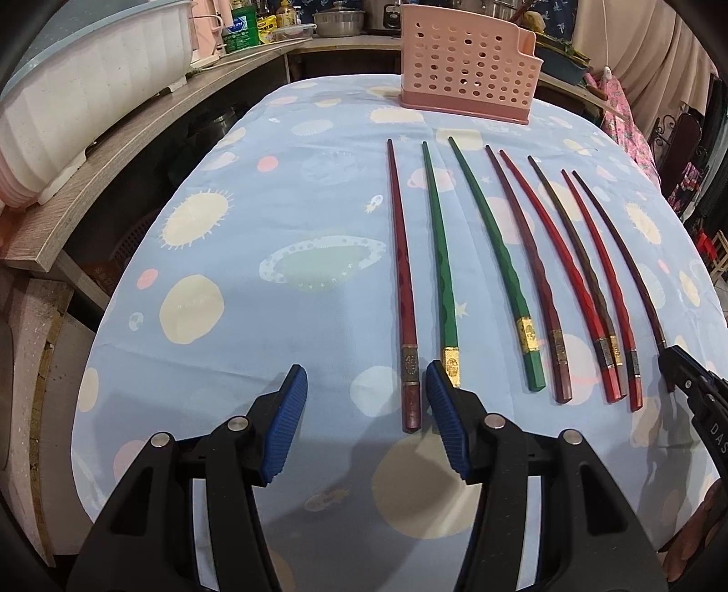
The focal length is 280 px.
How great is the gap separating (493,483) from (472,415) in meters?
0.03

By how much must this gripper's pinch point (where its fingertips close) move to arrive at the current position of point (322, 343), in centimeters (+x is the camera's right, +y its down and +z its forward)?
(-2.0, -1.1, 0.4)

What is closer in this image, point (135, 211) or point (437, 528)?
point (437, 528)

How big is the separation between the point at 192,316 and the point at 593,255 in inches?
11.10

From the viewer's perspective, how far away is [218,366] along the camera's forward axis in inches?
5.01

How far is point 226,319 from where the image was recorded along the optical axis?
0.14m

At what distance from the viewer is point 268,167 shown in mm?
220

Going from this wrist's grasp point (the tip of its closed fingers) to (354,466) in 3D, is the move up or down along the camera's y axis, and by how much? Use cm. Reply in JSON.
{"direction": "down", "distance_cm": 3.8}

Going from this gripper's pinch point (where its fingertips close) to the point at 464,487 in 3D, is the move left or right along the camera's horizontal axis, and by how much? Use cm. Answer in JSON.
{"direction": "right", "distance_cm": 4.4}

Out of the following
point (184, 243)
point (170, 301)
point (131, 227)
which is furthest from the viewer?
point (131, 227)

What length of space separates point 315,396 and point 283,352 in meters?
0.03

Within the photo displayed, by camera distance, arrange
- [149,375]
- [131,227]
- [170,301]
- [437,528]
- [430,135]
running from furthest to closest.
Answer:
1. [131,227]
2. [430,135]
3. [170,301]
4. [149,375]
5. [437,528]

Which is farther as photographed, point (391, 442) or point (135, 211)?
point (135, 211)

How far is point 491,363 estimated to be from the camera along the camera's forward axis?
12.5 centimetres

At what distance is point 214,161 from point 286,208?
0.14 m

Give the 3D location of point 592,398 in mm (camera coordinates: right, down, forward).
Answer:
(126, 57, 108)

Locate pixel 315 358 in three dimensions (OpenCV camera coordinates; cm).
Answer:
(-2.4, 3.0, 13.0)

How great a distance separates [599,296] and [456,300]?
0.11 meters

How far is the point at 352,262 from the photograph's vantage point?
0.16 m

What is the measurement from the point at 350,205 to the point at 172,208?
166 millimetres

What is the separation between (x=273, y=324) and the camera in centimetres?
14.0

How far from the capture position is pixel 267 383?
0.12 metres

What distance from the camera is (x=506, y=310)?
0.14 meters

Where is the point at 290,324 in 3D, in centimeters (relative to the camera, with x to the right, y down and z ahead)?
(-3.8, 1.5, 14.0)

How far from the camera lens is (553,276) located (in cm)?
15.2

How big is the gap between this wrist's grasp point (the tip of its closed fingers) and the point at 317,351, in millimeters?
24
